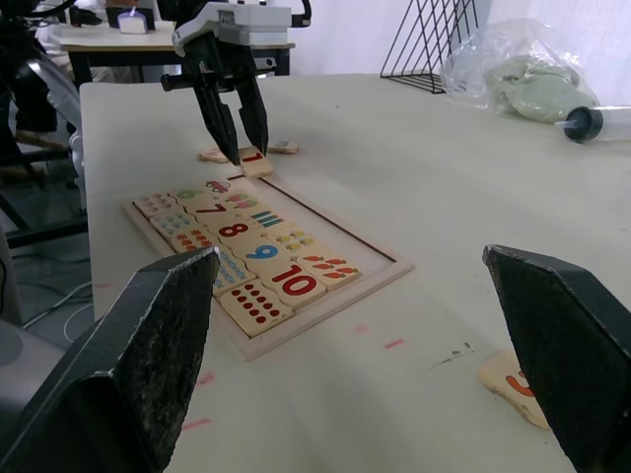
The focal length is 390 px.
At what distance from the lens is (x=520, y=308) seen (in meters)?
0.09

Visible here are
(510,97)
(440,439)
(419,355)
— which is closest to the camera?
(440,439)

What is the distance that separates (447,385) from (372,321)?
0.05 metres

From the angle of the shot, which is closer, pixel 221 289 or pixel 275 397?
pixel 275 397

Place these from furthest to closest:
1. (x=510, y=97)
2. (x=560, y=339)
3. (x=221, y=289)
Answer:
1. (x=510, y=97)
2. (x=221, y=289)
3. (x=560, y=339)

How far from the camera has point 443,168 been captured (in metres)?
0.41

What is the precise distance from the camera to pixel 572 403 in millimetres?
69

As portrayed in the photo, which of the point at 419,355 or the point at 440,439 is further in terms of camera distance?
the point at 419,355

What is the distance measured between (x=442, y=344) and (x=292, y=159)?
275mm

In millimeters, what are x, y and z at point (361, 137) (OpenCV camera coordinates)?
(62, -121, 494)

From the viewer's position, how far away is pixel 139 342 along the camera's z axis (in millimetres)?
61

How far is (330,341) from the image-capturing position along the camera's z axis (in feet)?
0.66

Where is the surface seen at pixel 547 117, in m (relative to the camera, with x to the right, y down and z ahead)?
(0.355, -0.172, 0.575)

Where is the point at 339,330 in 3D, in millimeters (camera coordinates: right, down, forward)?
(14, 54, 209)

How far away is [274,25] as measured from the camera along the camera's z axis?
0.28 m

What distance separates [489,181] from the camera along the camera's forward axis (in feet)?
1.26

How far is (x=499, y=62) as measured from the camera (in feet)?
2.04

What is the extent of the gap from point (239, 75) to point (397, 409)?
0.30m

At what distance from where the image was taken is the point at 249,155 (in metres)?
0.38

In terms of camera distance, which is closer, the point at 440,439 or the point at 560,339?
the point at 560,339

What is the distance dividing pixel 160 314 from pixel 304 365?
0.435ft

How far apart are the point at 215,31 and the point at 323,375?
263mm

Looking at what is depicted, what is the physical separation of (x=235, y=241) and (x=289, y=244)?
0.125ft
